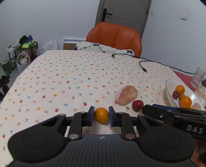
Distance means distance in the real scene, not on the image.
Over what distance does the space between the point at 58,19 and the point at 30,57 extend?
30.42 inches

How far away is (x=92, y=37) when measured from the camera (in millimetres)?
733

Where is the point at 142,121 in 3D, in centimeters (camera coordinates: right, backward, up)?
(3.8, -8.2, -3.4)

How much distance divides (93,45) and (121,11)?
1127mm

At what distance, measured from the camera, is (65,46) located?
139.1cm

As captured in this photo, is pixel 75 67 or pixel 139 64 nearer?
pixel 75 67

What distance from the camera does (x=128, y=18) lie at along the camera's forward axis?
1292 mm

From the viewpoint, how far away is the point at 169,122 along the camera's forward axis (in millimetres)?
93

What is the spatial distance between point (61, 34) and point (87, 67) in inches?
57.27

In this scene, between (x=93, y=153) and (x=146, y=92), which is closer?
(x=93, y=153)

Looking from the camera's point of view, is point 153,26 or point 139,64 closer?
point 139,64

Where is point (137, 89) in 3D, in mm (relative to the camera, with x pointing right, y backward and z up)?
(96, -255, -10)

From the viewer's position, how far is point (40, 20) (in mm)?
1070

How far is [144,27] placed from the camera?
139.0 cm

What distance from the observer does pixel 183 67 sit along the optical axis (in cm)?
75.9

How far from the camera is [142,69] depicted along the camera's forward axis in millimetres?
385

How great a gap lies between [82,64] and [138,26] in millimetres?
1636
